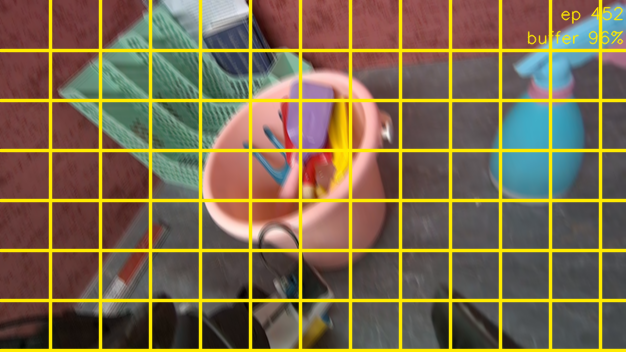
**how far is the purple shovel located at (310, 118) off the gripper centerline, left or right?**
Right 1.2 cm.

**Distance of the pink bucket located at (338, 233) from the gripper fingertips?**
Roughly 21.5 cm.

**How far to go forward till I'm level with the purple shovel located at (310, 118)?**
Roughly 29.1 cm.

